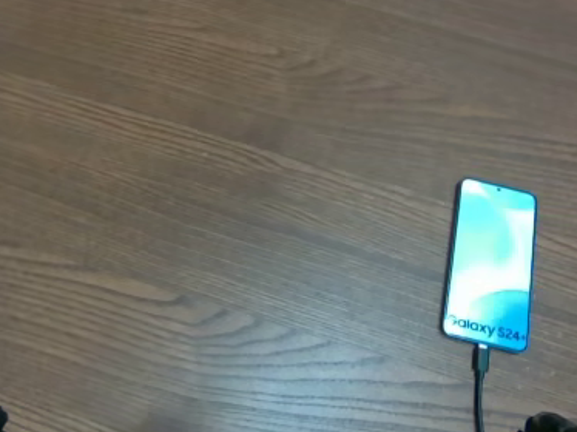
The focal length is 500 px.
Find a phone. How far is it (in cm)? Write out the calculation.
Position in the image: (491, 256)
Endpoints: (449, 260), (533, 270)
Apparent span = √((533 − 449)² + (270 − 260)²) = 85 px
Real span ≈ 7.8 cm
Depth = focal length × real span ÷ apparent span = 500 × 7.8 ÷ 85 = 45.9 cm
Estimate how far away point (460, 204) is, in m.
0.474
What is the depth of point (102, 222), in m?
0.456
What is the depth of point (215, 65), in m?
0.516
